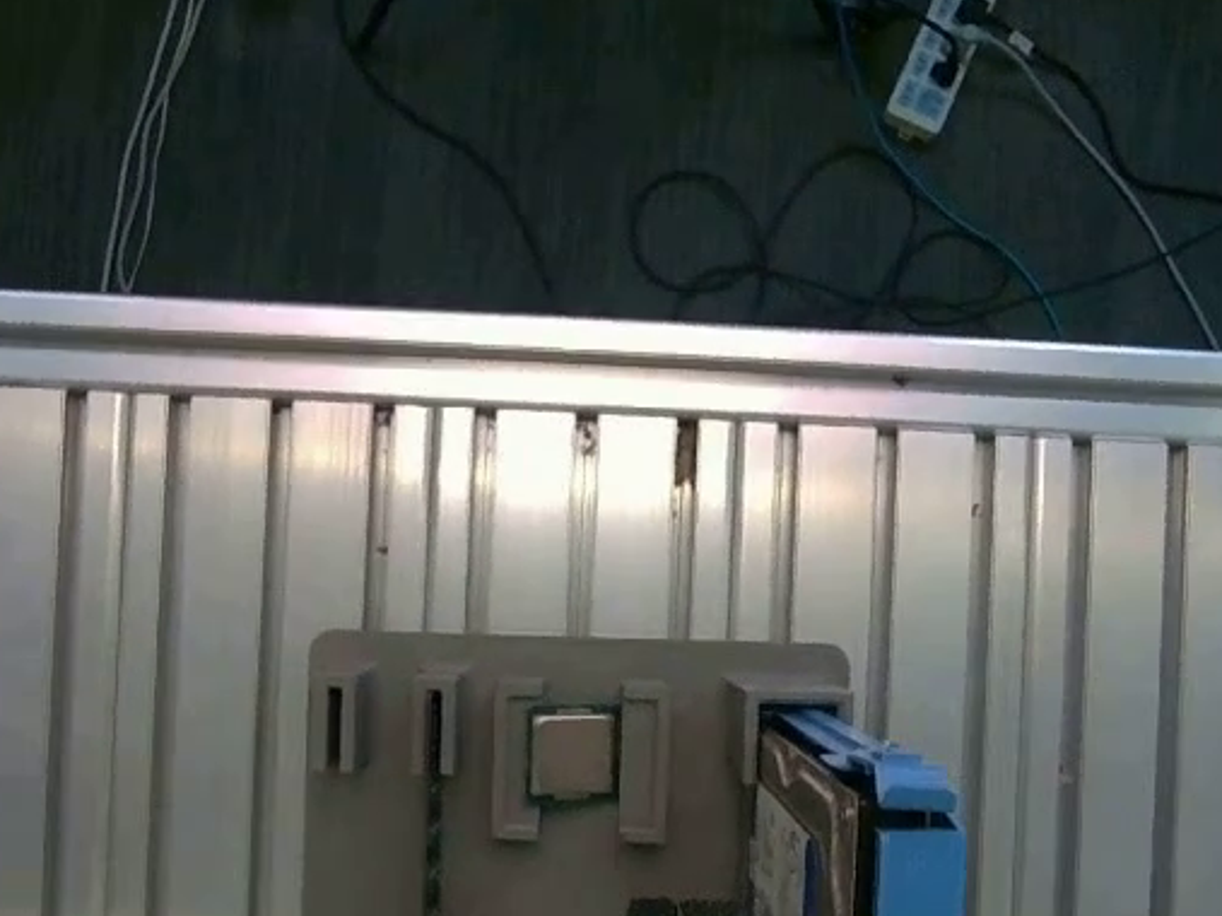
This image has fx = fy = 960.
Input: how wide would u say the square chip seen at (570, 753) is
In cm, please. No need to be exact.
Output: 3
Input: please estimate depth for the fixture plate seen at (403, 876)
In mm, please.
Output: 363
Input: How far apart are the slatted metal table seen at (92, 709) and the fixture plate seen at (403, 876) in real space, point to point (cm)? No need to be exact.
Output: 14
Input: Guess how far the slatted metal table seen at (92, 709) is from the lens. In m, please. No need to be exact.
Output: 0.37
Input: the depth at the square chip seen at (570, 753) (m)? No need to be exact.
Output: 0.36
